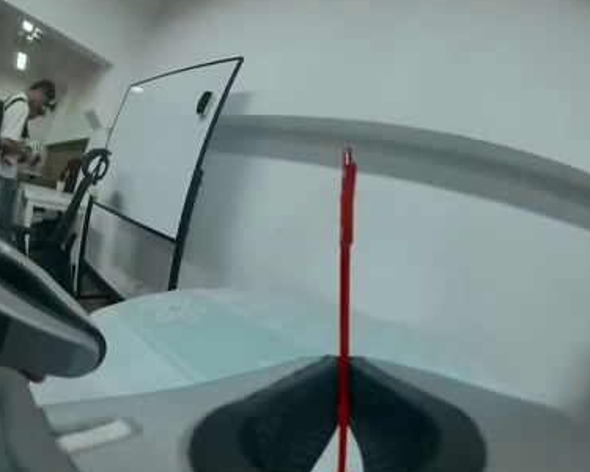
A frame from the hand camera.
Input: Need depth of pixel (254, 59) from the camera. Round it. Tell me briefly.
Output: About 121 cm.
Input: How far do you reckon pixel (455, 370) is from the whiteboard at (162, 175)? Round it. Tell me briefly. Answer "unknown" if you can't see it.
Output: About 144 cm.
